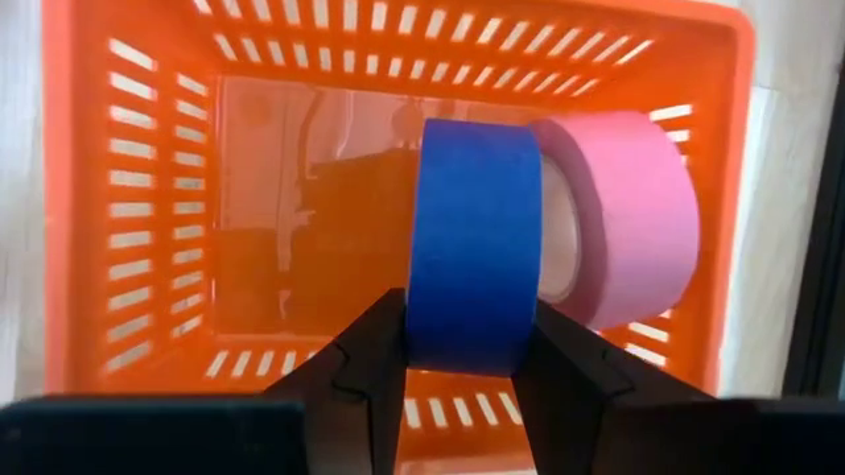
Query: Nudging the pink roll @ 611,151 so it sits nearer the image's vertical centre line means moving it which way, left or right?
Result: Left.
Query: If the arm must grab whichever item is horizontally nearer the right edge of the image, which does it take, the blue tape roll @ 479,185 or the pink roll @ 611,151?
Result: The pink roll.
